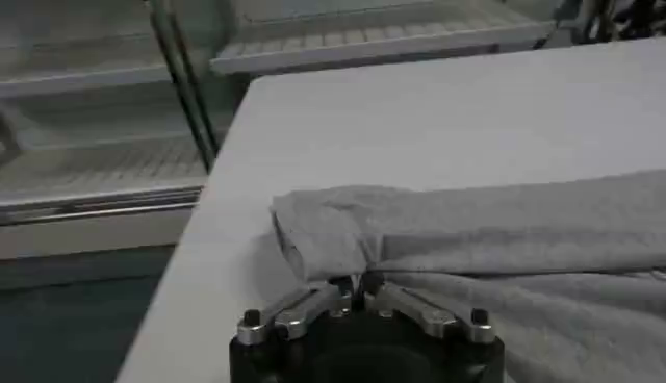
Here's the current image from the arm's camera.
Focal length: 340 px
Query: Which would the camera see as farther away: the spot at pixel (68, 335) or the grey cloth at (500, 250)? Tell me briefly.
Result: I think the spot at pixel (68, 335).
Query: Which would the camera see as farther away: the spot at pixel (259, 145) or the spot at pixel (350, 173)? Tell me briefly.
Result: I think the spot at pixel (259, 145).
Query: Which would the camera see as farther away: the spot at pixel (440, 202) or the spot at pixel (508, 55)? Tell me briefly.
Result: I think the spot at pixel (508, 55).
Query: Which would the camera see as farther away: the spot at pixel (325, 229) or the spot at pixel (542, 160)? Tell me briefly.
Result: I think the spot at pixel (542, 160).
